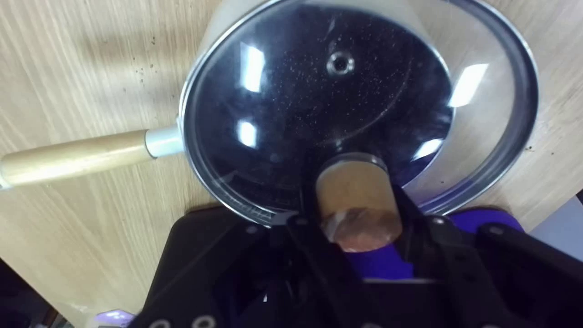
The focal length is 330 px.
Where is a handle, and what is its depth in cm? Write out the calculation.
Position in the image: (77, 156)
Edges: (86, 139), (92, 173)
Apparent span = √((92 − 86)² + (173 − 139)²) = 35 px
True span ≈ 2.5 cm
Distance = focal length × true span / apparent span = 330 × 2.5 / 35 = 23.6 cm
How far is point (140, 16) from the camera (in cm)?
24.4
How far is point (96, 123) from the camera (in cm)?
32.6
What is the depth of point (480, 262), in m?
0.095
